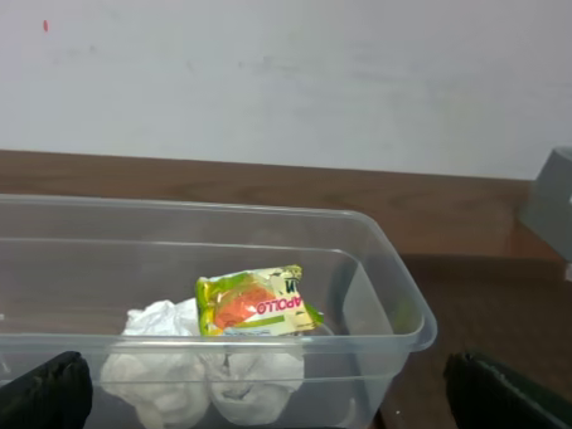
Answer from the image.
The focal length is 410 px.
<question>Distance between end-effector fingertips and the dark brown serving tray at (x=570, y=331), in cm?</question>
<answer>roughly 38.8 centimeters</answer>
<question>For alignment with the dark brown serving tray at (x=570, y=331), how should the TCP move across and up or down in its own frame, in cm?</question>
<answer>right by 27.3 centimeters, down by 17.2 centimeters</answer>
